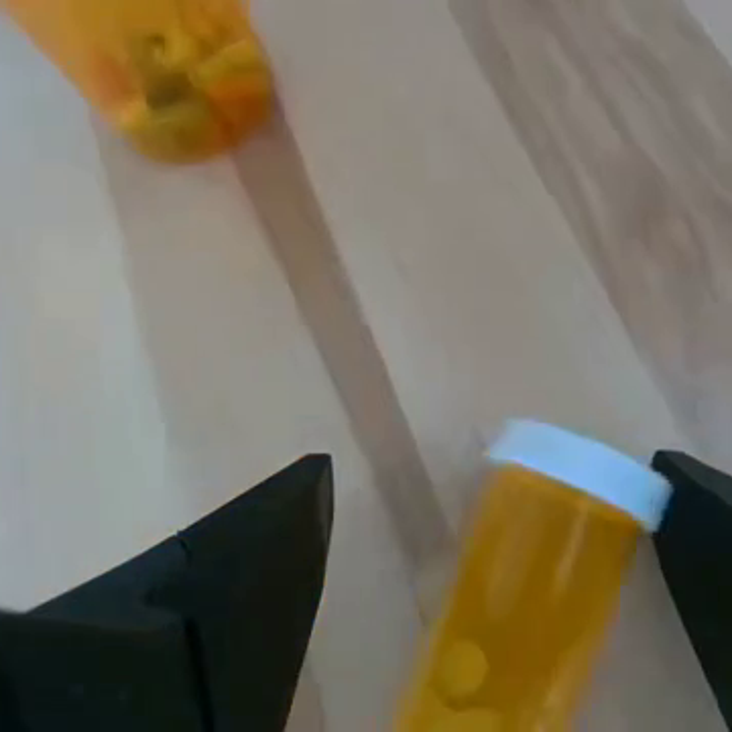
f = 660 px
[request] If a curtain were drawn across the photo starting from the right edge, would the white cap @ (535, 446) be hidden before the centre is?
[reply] yes
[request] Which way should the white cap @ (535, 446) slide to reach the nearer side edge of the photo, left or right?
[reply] right
